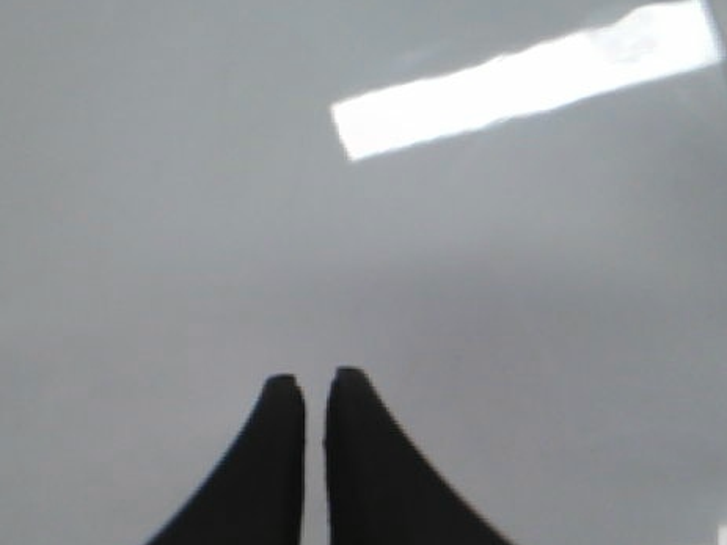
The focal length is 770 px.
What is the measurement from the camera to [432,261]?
11.36 inches

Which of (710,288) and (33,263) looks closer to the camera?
(710,288)

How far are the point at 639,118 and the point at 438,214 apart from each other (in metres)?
0.079

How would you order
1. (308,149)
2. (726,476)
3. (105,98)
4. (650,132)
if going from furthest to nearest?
(105,98)
(308,149)
(650,132)
(726,476)

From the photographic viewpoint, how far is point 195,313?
30.3 cm

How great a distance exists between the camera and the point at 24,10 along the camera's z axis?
35.1 cm

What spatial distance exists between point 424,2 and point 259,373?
0.163 metres

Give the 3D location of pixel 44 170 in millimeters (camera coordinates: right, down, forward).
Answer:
(-141, -45, 332)

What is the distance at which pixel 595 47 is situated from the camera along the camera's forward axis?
0.954ft

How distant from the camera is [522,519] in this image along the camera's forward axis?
0.266m

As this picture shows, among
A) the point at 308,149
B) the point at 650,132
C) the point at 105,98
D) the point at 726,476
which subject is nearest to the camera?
the point at 726,476

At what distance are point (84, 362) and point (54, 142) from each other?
0.101 m

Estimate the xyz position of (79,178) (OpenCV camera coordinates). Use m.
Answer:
(-0.124, -0.041, 0.327)

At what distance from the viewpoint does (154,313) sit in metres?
0.306

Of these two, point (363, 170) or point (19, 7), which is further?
point (19, 7)

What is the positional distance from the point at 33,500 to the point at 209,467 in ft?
0.241

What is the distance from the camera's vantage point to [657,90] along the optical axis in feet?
0.928

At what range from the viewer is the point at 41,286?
0.320 metres

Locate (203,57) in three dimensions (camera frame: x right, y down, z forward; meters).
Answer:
(-0.070, -0.094, 0.327)

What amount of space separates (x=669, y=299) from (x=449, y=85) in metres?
0.112

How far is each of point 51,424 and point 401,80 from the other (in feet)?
0.643

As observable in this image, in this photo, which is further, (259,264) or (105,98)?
(105,98)

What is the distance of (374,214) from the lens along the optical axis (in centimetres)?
29.6
